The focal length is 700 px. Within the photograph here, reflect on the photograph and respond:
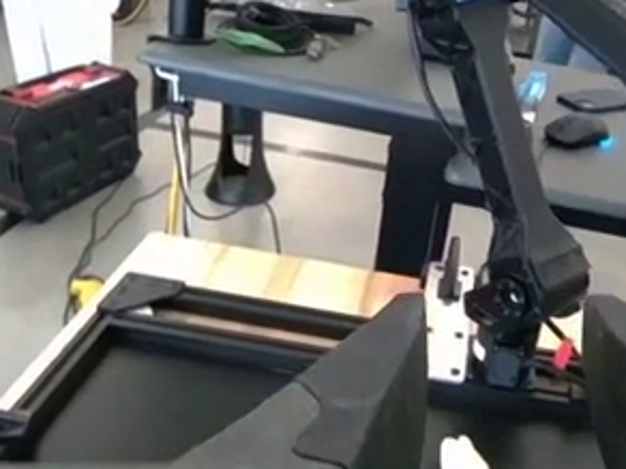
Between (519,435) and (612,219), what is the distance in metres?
0.386

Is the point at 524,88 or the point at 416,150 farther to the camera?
the point at 524,88

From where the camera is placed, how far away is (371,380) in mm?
75

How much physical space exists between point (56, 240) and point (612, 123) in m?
1.795

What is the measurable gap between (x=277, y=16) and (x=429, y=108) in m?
0.296

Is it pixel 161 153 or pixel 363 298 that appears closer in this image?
pixel 363 298

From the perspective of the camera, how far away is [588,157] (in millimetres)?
956

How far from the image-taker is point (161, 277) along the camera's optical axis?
2.425 feet

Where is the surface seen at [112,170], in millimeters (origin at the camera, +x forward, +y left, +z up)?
(2600, 685, 230)

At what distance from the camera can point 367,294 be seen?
0.751 m

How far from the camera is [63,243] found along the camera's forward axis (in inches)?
91.61

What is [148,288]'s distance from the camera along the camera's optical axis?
2.370 feet

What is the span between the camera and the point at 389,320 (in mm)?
93

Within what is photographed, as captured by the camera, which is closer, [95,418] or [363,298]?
[95,418]

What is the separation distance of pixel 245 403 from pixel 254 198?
77.67 inches

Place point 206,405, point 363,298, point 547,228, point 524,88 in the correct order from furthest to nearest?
point 524,88, point 363,298, point 206,405, point 547,228

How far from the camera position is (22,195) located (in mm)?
2329

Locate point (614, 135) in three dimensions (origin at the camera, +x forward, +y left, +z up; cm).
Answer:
(103.8, -47.8, 15.7)

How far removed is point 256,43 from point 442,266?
0.425 m

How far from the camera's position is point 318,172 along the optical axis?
9.167 feet

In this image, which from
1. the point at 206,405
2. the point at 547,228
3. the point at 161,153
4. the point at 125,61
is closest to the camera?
the point at 547,228

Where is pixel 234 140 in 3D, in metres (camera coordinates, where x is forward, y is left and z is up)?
(2.646, 0.275, 0.351)

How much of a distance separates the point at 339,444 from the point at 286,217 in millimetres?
2431
